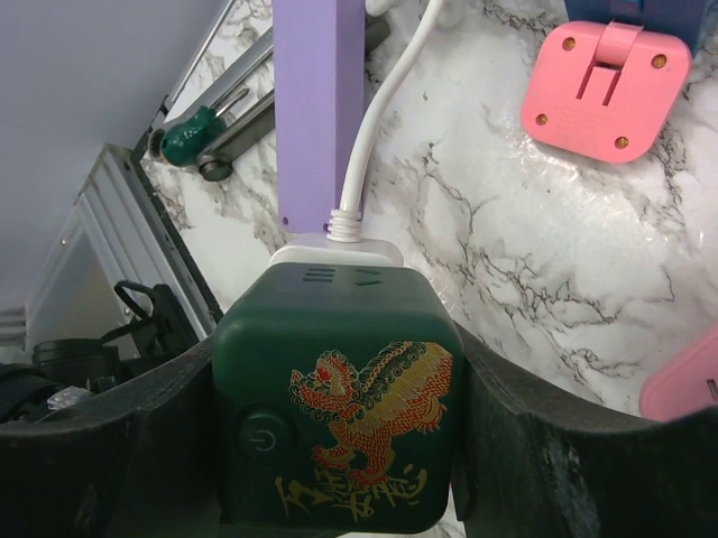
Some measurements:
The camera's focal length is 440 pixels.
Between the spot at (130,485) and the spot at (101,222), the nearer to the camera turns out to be the spot at (130,485).
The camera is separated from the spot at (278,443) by 9.6 cm.
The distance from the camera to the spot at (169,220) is 43.1 cm.
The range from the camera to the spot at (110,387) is 29.5 cm.
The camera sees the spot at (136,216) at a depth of 46.0 cm.
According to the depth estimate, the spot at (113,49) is 42.5 cm from the camera.
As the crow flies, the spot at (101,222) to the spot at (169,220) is 12.4 cm.
